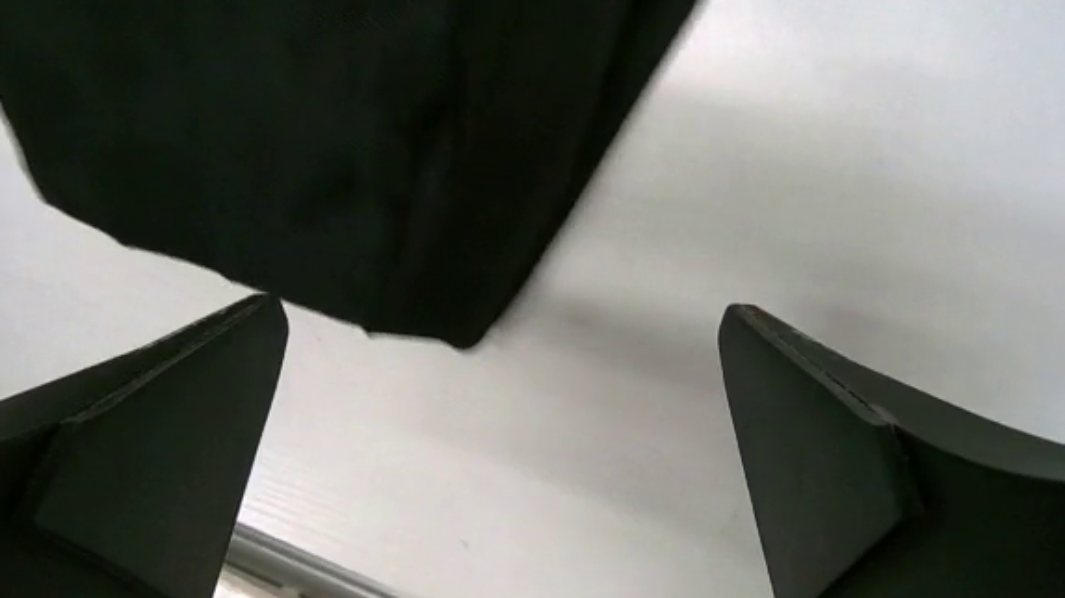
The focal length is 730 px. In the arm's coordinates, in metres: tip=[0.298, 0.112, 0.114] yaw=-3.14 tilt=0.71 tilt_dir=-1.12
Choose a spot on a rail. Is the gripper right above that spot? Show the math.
Rail: at (363, 593)
Going straight down, the gripper lands at: (617, 219)
Error right in the picture: about -0.116 m
Error up in the picture: about -0.192 m
Picture right, in the arm's axes = (cos(yaw), sin(yaw)) = (cos(-3.14), sin(-3.14)) = (-1.000, -0.002)
Picture up, in the arm's axes = (-sin(yaw), cos(yaw)) = (0.002, -1.000)
Move = error right * picture right + error up * picture up = -0.116 * (-1.000, -0.002) + (-0.192) * (0.002, -1.000) = (0.116, 0.192) m
Goal = tip + move = (0.298, 0.112) + (0.116, 0.192) = (0.414, 0.304) m
Length of the move = sqrt(0.116^2 + 0.192^2) = 0.224 m
Lined up (within 0.02 m)? 0.224 >= 0.02, so no
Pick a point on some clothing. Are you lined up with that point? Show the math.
Clothing: at (335, 25)
Going straight down, the gripper lands at: (617, 219)
Error right in the picture: about -0.092 m
Error up in the picture: about 0.061 m
Picture right, in the arm's axes = (cos(yaw), sin(yaw)) = (cos(-3.14), sin(-3.14)) = (-1.000, -0.002)
Picture up, in the arm's axes = (-sin(yaw), cos(yaw)) = (0.002, -1.000)
Move = error right * picture right + error up * picture up = -0.092 * (-1.000, -0.002) + 0.061 * (0.002, -1.000) = (0.092, -0.061) m
Goal = tip + move = (0.298, 0.112) + (0.092, -0.061) = (0.390, 0.051) m
Length of the move = sqrt(0.092^2 + (-0.061)^2) = 0.110 m
Lined up (within 0.02 m)? 0.110 >= 0.02, so no
